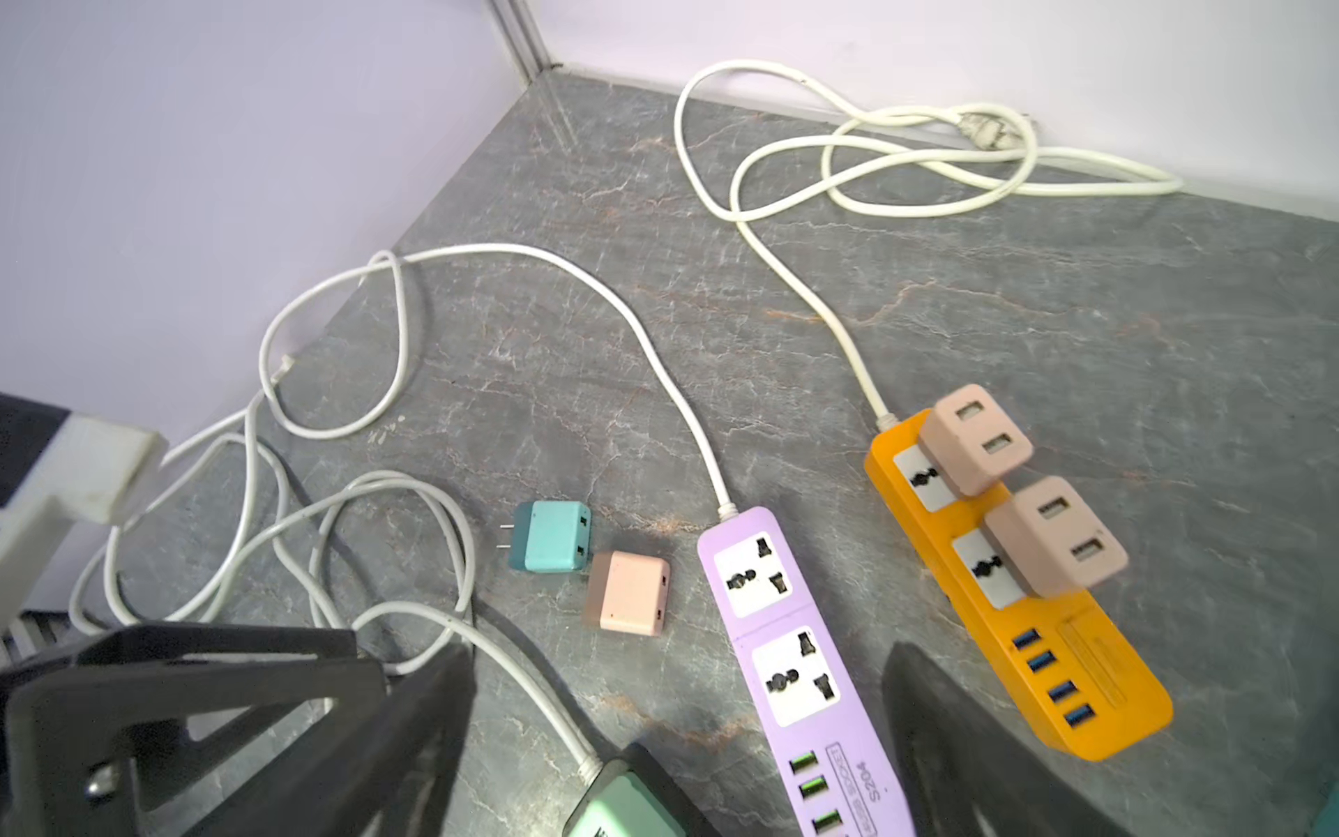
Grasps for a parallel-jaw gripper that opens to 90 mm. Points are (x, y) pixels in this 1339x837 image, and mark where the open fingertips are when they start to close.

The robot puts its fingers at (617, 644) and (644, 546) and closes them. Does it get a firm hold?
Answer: Yes

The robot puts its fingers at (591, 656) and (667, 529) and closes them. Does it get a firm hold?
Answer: Yes

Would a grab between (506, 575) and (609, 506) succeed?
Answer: Yes

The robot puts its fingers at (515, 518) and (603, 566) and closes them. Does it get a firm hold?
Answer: No

